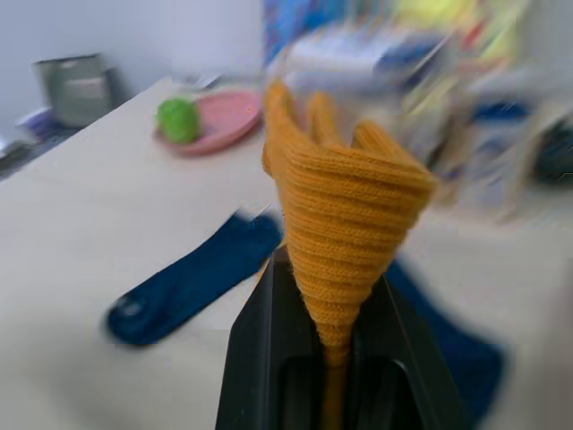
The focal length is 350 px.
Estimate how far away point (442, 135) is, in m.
0.330
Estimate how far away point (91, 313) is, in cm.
35.9
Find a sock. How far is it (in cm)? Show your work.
Position in the image: (148, 313)
Edge pixels: (116, 337), (274, 222)
Size in pixels = √((274 − 116)² + (337 − 222)²) = 195 px
Actual size ≈ 19.4 cm
Distance from the camera = focal length × actual size ÷ size in pixels = 350 × 19.4 ÷ 195 = 34.8 cm
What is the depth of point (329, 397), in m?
0.063
